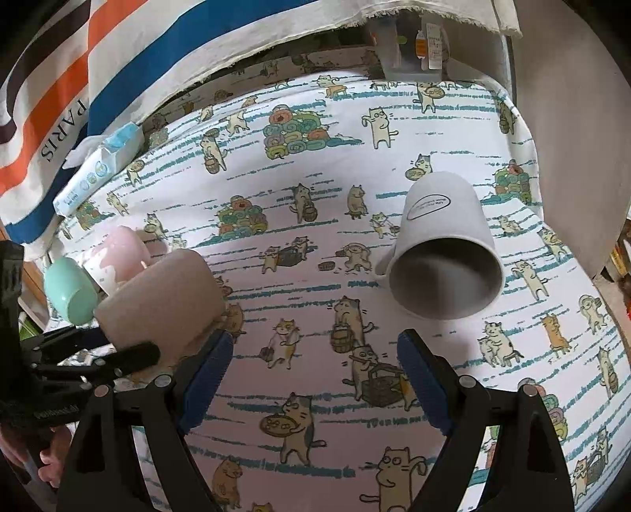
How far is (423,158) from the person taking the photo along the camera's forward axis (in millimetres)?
256

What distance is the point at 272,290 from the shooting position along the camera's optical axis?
0.746 feet

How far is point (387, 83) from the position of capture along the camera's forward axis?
0.671 ft

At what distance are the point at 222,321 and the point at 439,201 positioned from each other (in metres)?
0.210

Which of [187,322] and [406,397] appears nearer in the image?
[406,397]

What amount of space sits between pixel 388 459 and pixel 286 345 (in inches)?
4.49

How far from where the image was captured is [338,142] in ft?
0.820

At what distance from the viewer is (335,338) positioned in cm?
17.6

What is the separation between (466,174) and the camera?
25.9 cm

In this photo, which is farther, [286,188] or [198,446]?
[286,188]

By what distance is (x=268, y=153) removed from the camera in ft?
0.834

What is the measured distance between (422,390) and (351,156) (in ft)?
0.837

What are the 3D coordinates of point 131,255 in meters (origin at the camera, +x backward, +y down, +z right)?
(-0.263, -0.014, -0.255)

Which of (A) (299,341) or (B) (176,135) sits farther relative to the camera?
(B) (176,135)

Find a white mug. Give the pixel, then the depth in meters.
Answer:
(446, 260), 0.199 meters

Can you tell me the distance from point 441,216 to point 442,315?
0.257ft

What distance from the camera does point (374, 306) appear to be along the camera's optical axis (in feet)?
0.623

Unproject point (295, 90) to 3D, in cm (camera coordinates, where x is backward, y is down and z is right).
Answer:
(-26.5, -23.8, -2.8)
